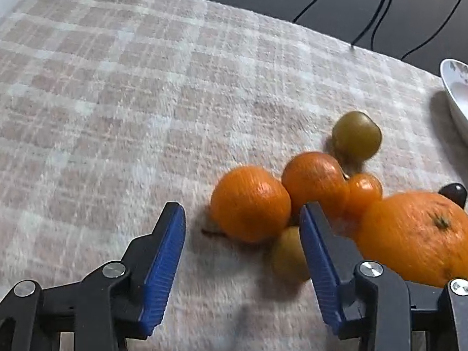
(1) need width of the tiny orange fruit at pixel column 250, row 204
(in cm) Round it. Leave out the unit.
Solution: 3
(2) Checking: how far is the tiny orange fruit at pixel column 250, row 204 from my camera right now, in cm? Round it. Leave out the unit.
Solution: 13
